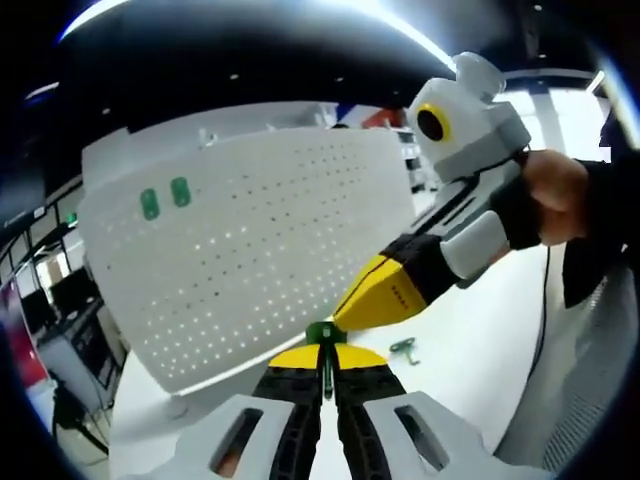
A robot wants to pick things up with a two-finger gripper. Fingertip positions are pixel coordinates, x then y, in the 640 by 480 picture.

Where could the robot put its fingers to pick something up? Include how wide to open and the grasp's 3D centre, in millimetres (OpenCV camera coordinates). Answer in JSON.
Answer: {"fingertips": [[397, 337], [405, 359]], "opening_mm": 53, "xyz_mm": [121, 160, 288]}

